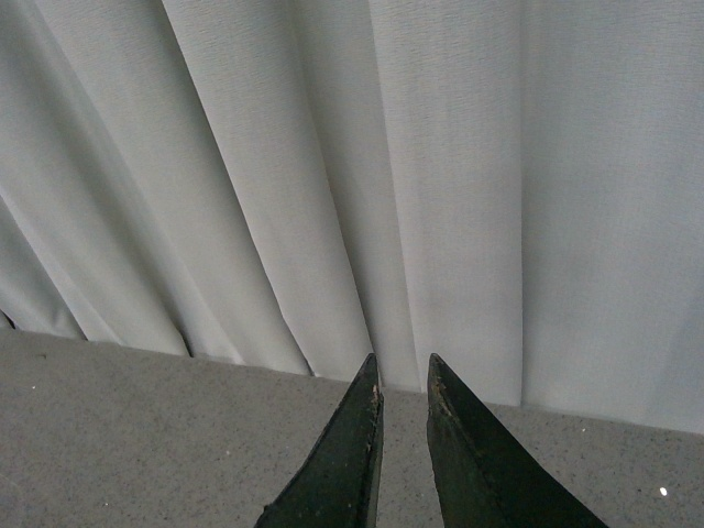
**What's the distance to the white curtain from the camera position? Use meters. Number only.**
0.29

